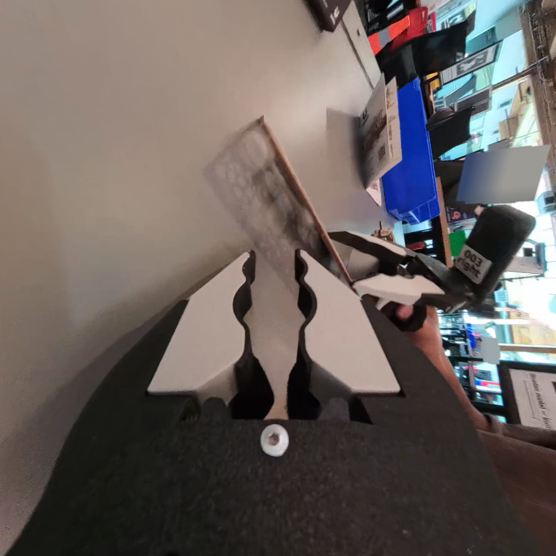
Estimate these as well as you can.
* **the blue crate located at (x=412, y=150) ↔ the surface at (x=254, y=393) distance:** 61.3 cm.
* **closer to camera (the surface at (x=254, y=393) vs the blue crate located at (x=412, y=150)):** The surface at (x=254, y=393).
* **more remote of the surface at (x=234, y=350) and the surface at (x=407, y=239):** The surface at (x=407, y=239).
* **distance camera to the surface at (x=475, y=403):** 56.8 cm.
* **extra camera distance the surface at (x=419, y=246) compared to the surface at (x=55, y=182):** 241.7 cm.
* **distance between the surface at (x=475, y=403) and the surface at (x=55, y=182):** 81.7 cm.
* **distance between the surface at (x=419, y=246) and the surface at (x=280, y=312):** 279.1 cm.
